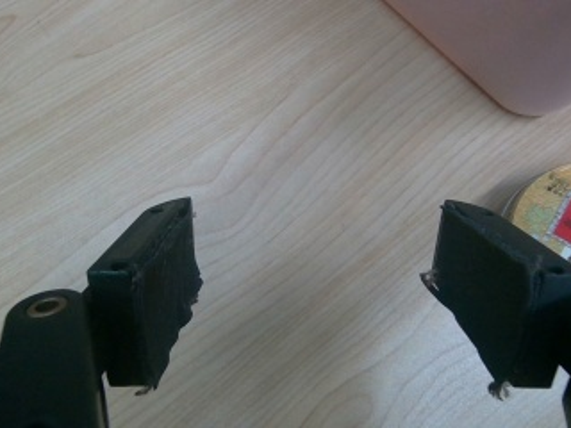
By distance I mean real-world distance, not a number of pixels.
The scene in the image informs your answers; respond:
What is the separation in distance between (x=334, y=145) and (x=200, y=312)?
0.331ft

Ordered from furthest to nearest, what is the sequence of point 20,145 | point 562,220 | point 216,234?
point 20,145
point 216,234
point 562,220

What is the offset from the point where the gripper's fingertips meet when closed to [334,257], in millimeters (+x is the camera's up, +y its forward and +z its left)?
(-12, 61, -14)

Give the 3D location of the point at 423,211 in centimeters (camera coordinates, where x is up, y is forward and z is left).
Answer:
(0.1, 17.8, -6.3)

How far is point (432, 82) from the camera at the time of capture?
19.5cm

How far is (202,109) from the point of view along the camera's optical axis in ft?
0.659

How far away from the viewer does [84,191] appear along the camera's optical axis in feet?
0.634

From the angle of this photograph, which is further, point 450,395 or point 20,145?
point 20,145

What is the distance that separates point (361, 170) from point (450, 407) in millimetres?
108

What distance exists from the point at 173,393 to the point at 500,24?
207 millimetres

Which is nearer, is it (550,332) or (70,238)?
(550,332)

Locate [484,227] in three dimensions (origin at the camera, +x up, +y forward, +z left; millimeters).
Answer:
(-3, 84, -43)

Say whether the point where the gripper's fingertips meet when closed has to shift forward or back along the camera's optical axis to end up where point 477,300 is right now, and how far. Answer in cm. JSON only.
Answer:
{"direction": "back", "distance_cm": 2.9}

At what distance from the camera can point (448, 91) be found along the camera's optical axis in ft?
0.635

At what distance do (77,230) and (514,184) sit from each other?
209 millimetres

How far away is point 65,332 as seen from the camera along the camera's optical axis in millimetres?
60

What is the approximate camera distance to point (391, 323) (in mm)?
166

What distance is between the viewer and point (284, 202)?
0.184 metres

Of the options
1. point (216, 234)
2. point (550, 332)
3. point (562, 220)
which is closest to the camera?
point (550, 332)

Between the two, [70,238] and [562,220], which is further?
[70,238]

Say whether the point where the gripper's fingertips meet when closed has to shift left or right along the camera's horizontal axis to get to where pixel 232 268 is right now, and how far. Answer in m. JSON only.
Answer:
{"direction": "left", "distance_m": 0.032}

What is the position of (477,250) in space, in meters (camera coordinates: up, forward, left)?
(-0.008, 0.084, -0.042)

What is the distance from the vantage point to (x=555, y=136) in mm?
184

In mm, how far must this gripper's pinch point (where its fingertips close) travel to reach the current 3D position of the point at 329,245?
64

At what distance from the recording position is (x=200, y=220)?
184 mm

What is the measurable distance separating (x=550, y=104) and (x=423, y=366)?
0.129m

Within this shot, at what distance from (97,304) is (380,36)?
19.4 cm
